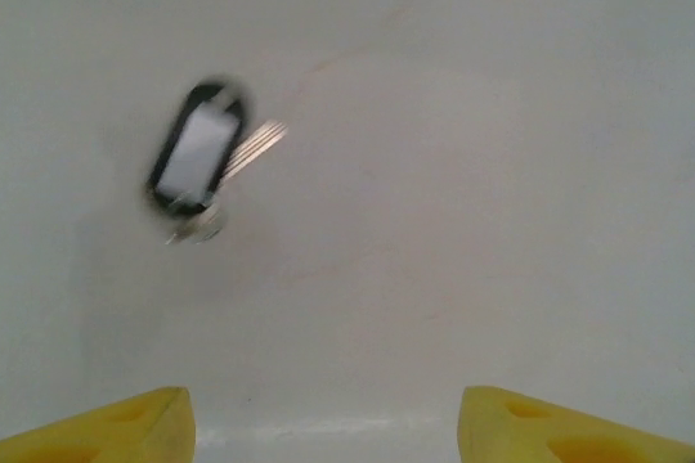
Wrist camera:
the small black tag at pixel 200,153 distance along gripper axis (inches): 3.7
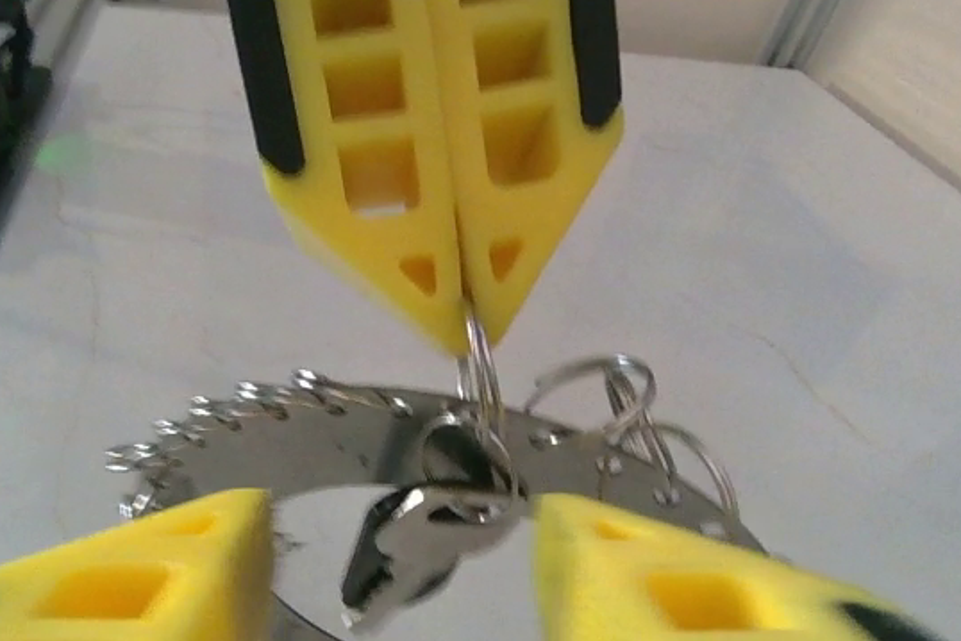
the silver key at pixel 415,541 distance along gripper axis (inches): 0.6
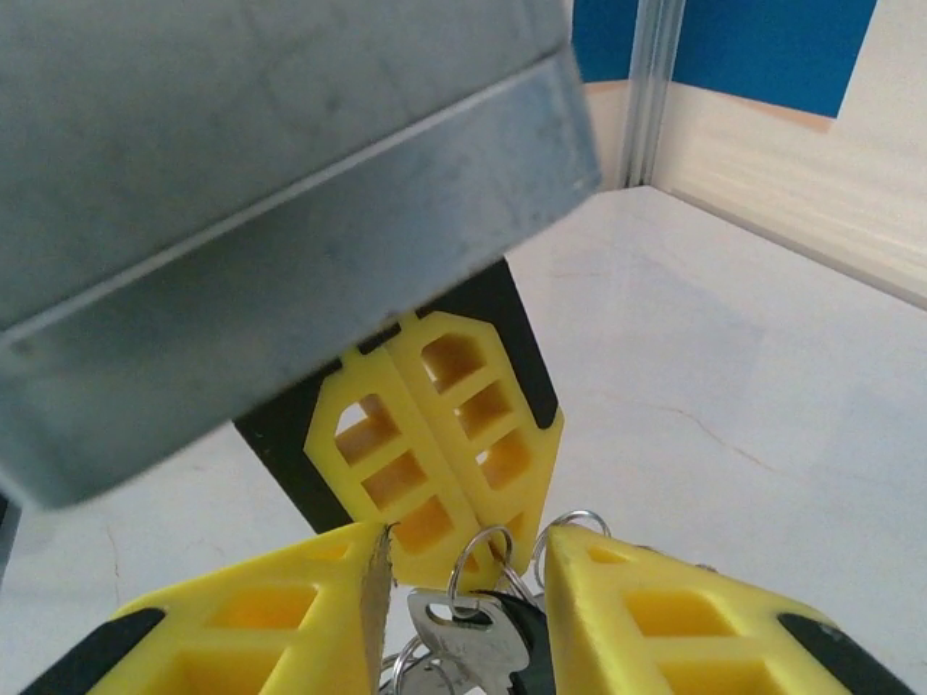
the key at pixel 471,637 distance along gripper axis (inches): 0.3
